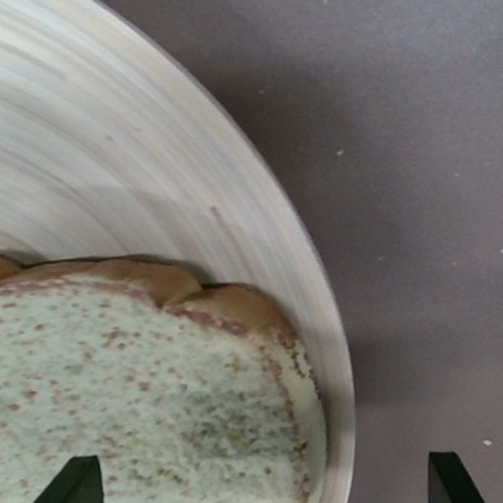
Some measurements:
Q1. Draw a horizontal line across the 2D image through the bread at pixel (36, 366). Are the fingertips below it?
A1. yes

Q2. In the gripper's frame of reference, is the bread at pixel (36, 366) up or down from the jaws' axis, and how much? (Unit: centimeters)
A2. up 2.2 centimeters

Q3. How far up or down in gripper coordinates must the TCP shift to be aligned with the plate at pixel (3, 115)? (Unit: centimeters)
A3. up 10.0 centimeters

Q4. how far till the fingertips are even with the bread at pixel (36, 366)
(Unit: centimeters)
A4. 2.3 centimeters

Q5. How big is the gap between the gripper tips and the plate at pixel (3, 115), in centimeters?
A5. 12.7 centimeters

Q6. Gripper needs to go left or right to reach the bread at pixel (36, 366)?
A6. left

